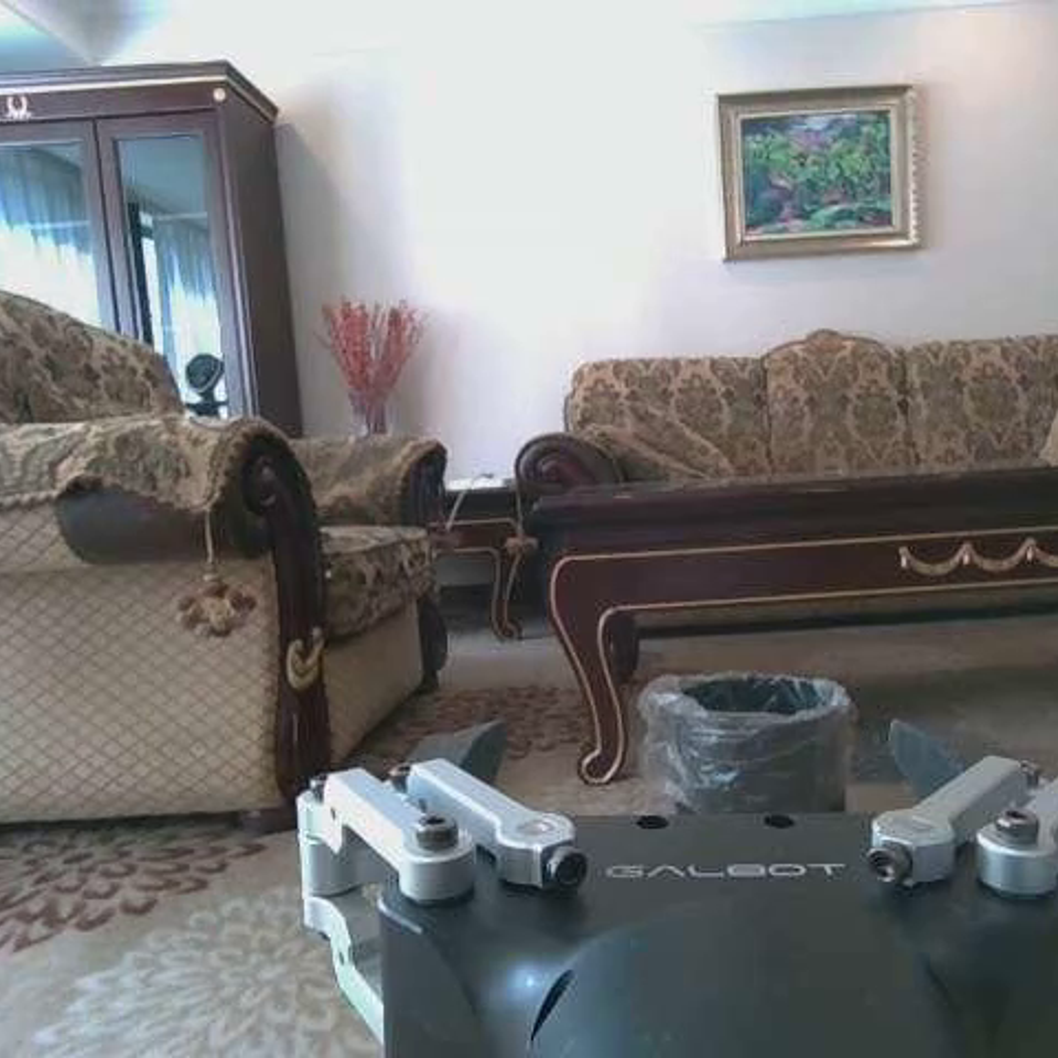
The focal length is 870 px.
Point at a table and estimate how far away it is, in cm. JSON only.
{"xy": [935, 541], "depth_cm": 148.1}
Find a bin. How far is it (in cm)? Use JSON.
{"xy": [746, 741], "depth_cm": 95.8}
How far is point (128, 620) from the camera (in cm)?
132.5
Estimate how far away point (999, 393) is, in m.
3.190
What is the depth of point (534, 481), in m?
2.644
